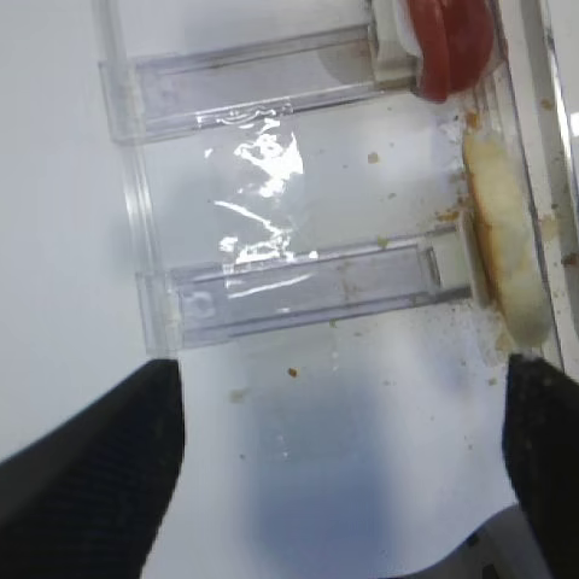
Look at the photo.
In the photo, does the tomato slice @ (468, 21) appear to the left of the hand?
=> No
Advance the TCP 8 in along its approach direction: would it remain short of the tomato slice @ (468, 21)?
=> No
